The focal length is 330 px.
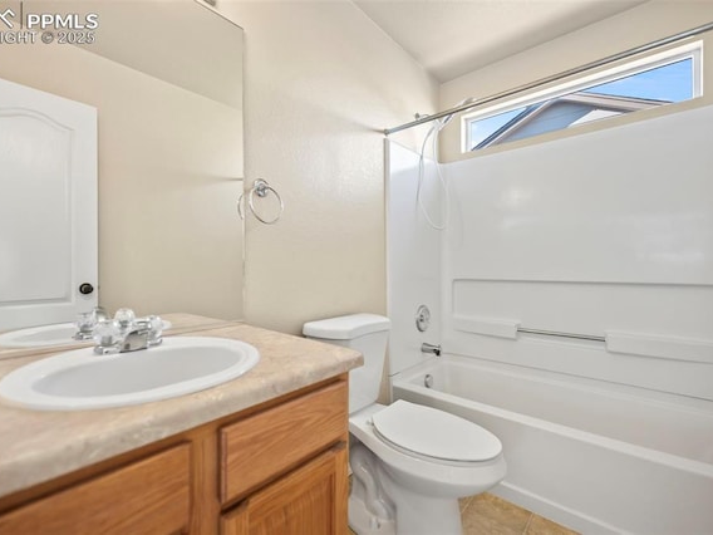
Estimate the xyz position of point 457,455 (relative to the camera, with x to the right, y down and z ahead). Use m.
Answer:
(0.34, 0.64, 1.15)

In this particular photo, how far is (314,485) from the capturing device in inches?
28.7

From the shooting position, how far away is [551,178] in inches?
82.9

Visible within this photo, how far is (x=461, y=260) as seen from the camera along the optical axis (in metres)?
2.46

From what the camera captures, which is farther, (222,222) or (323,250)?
(323,250)

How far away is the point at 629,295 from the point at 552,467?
3.43ft

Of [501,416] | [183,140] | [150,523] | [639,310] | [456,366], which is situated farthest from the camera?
[456,366]

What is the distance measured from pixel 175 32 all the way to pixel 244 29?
29 cm

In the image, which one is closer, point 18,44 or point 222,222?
point 18,44

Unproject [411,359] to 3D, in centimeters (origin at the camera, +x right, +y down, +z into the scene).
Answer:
(34, 58, 211)

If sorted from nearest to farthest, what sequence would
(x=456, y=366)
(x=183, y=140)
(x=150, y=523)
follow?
(x=150, y=523) → (x=183, y=140) → (x=456, y=366)

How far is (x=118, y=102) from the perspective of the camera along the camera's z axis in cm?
92

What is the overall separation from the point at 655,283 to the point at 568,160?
0.82 metres

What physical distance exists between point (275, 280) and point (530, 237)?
1660 mm

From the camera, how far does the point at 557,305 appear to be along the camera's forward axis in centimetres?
209

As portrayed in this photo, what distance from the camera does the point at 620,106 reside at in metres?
2.02

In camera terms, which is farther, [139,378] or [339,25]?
[339,25]

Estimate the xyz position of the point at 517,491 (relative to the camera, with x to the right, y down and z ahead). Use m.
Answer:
(0.74, 1.03, 1.57)

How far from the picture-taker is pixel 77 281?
33.5 inches

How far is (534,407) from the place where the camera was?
2093mm

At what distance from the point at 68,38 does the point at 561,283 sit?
245 cm

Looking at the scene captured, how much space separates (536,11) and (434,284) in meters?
1.69

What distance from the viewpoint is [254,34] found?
1.33 metres
